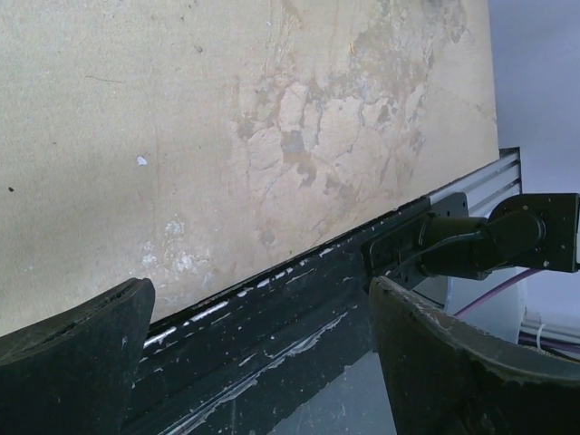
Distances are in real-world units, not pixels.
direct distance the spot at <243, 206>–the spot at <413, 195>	22.6 cm
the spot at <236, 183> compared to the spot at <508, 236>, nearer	the spot at <236, 183>
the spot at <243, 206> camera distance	27.9 cm
